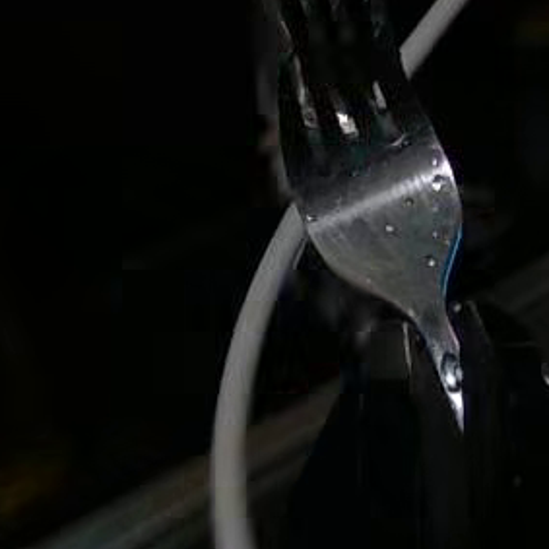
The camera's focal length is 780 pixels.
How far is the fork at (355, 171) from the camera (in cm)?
11.7
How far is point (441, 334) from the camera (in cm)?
9.9
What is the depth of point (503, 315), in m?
0.101
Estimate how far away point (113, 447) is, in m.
0.387
